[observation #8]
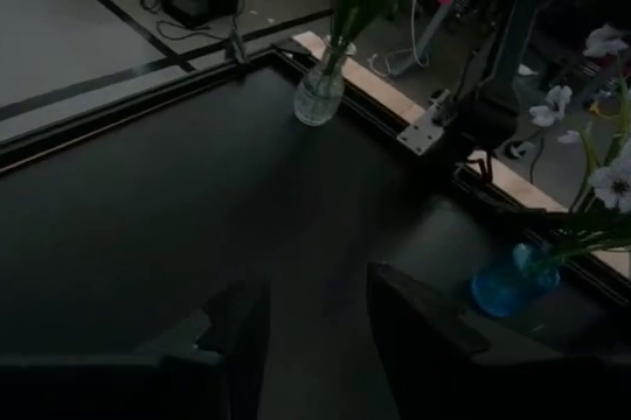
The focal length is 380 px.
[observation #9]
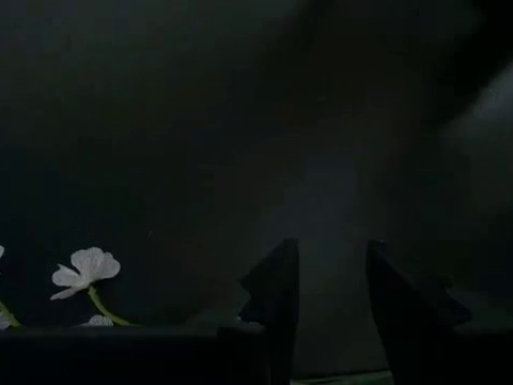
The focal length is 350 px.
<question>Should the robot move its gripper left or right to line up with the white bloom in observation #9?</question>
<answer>left</answer>
